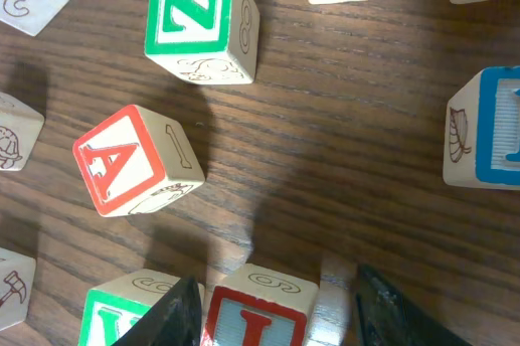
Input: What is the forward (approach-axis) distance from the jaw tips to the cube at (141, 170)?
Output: 2.5 cm
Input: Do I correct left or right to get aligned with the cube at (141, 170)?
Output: left
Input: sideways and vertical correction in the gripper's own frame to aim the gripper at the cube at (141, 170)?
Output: 4.1 cm left and 3.0 cm up
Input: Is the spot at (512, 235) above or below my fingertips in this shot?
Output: above
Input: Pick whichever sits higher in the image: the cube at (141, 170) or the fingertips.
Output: the cube at (141, 170)
